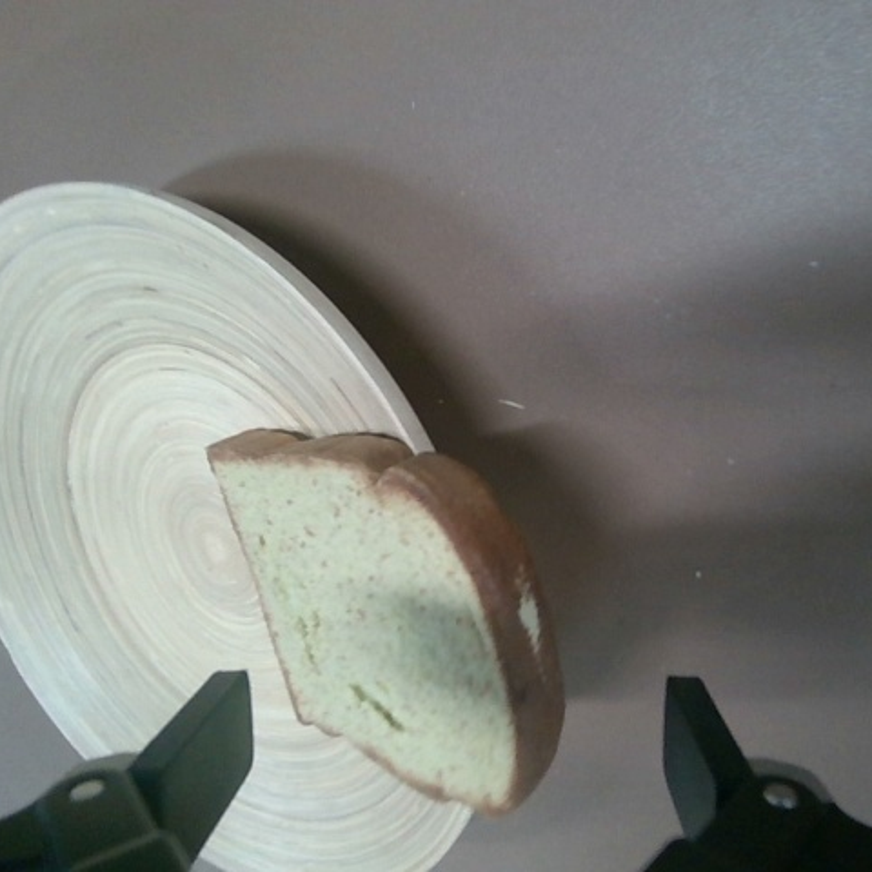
Toward the bread, the plate at (117, 331) must move in the image in this vertical direction: down.
From the jaws, the bread is off to the left as seen in the photo.
The correct sideways move for the gripper to line up with the plate at (117, 331) is to the left.
